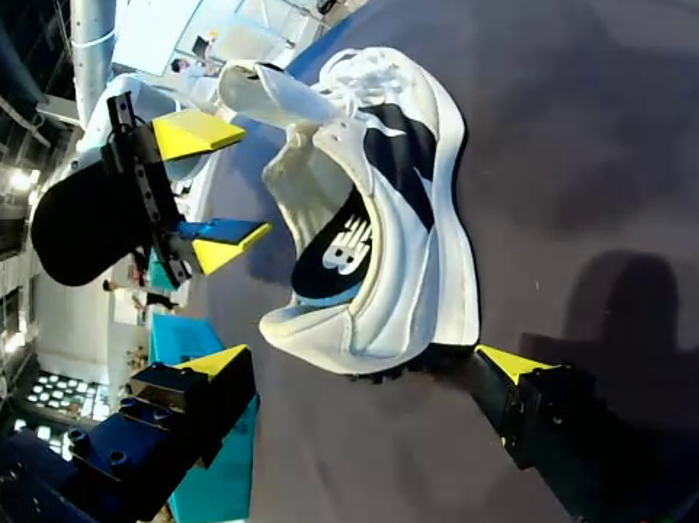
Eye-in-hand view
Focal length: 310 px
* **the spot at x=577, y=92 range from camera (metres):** 0.139
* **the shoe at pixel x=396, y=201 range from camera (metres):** 0.160
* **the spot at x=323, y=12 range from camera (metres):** 2.603
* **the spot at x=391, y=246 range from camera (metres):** 0.151
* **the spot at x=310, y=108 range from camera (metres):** 0.166
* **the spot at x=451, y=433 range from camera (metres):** 0.180
